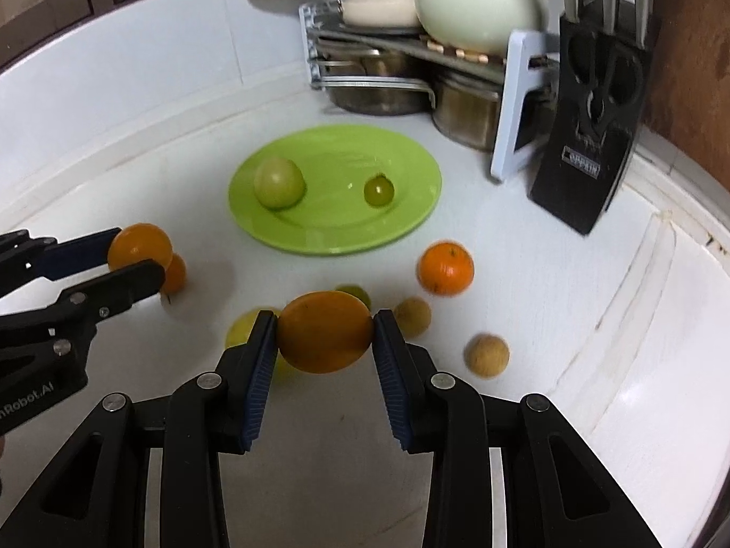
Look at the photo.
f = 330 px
The pale green round fruit near (280, 185) — depth?
=> The range from the camera to the pale green round fruit near (280, 185) is 30.1 centimeters.
Not the length, the width: how wide is the pale green round fruit near (280, 185)?
=> Edge to edge, the pale green round fruit near (280, 185) spans 4.9 centimeters.
Depth of the dish rack from the viewer?
=> The dish rack is at a depth of 24.5 centimeters.
How far would I have to move to get from the pale green round fruit near (280, 185) to the dish rack near (531, 67) in a straight line?
=> The distance of the pale green round fruit near (280, 185) from the dish rack near (531, 67) is about 27.5 centimeters.
